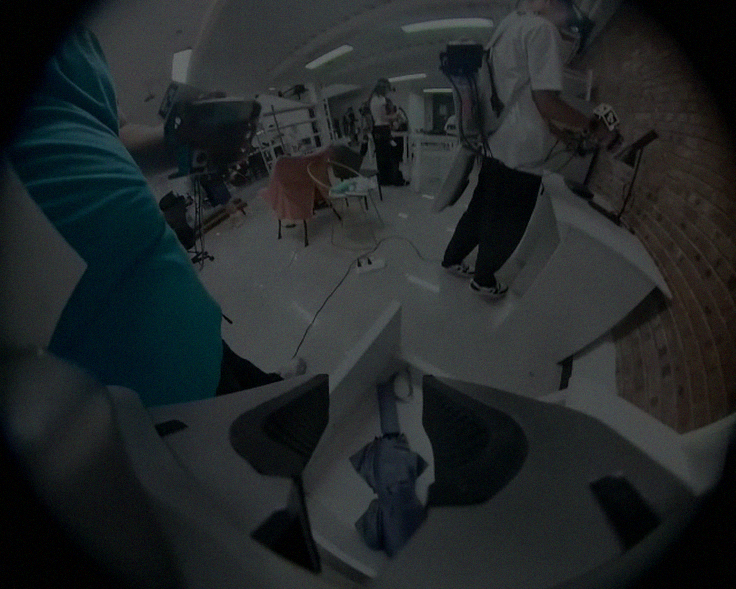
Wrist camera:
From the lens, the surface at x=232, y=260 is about 5.9 feet away.
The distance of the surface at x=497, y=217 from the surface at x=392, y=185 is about 8.1 feet.
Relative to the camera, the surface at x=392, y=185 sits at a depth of 8.7 feet.
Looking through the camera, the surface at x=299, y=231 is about 6.4 feet away.
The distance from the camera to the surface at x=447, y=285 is 4.0 feet.
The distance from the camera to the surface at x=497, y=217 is 2.2 feet.
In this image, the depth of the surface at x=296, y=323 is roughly 3.8 feet.
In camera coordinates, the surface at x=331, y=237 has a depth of 5.9 feet.
